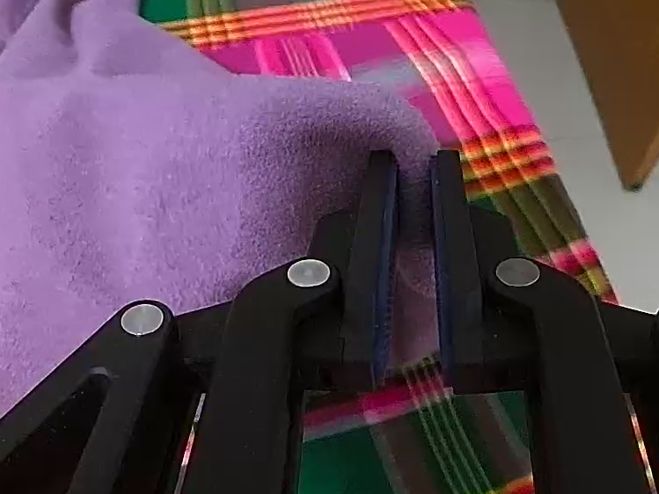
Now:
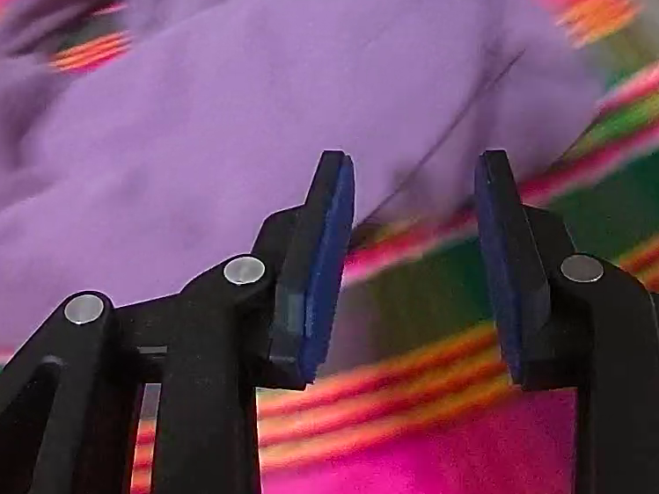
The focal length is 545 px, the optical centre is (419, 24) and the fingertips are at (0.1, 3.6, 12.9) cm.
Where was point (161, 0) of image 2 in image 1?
[13, 28]
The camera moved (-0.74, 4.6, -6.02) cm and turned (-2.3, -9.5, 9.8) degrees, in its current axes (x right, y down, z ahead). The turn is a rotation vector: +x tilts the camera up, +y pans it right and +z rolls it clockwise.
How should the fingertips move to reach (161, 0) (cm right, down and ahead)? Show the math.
Match in image 1: (13, 28)
Lens distortion: too large to triangulate
Depth by eye ≈ 32.6 cm
Right of the camera ≈ -16.8 cm
Down from the camera ≈ -1.5 cm
From the fingertips = (right, down, depth) − fingertips = (-16.8, -1.5, 32.6) − (0.1, 3.6, 12.9) = (-16.9, -5.1, 19.7) cm
Between the fingers? no
